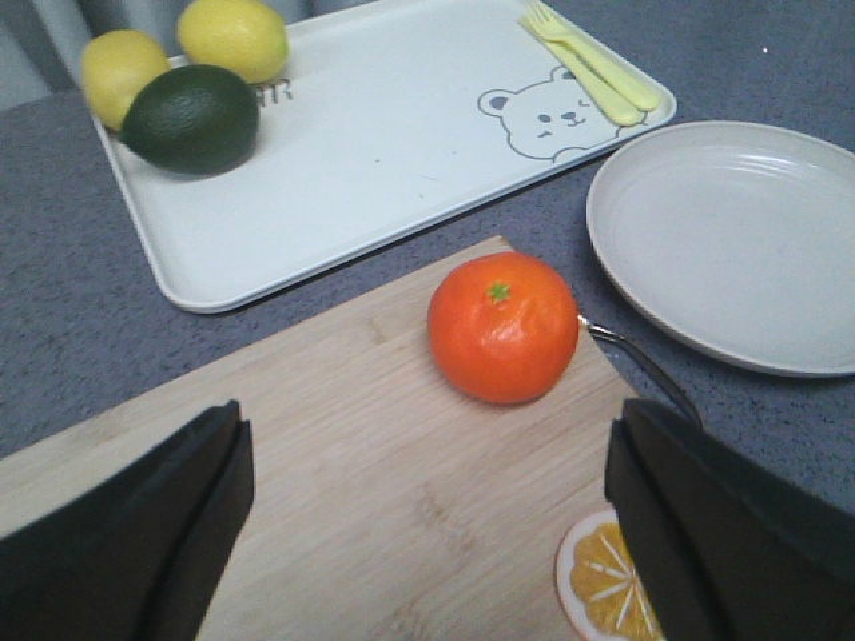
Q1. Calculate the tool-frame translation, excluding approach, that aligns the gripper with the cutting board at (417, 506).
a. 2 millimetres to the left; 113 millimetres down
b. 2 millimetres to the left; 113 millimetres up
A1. a.

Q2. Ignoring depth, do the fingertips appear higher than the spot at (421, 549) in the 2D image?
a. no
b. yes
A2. b.

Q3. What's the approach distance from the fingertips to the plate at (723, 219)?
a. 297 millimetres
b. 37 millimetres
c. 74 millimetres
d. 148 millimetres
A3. a.

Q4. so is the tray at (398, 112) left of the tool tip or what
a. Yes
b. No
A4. a.

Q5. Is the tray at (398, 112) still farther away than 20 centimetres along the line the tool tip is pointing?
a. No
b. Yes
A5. b.

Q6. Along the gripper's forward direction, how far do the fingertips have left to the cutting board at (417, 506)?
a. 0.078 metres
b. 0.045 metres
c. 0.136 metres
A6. c.

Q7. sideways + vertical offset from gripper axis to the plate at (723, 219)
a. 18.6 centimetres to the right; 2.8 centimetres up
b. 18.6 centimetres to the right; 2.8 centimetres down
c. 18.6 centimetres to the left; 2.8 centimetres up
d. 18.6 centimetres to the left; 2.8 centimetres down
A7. b.

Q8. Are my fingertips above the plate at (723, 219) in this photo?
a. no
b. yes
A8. a.

